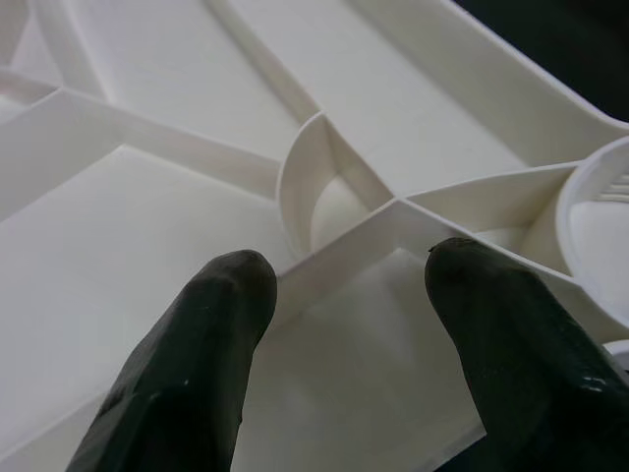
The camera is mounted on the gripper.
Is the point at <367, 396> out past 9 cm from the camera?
yes
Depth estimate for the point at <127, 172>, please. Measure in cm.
about 17.2 cm
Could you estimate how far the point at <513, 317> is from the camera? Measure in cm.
about 6.5 cm
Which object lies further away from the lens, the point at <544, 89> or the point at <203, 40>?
the point at <203, 40>
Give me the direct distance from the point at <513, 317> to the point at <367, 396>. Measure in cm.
about 6.2 cm
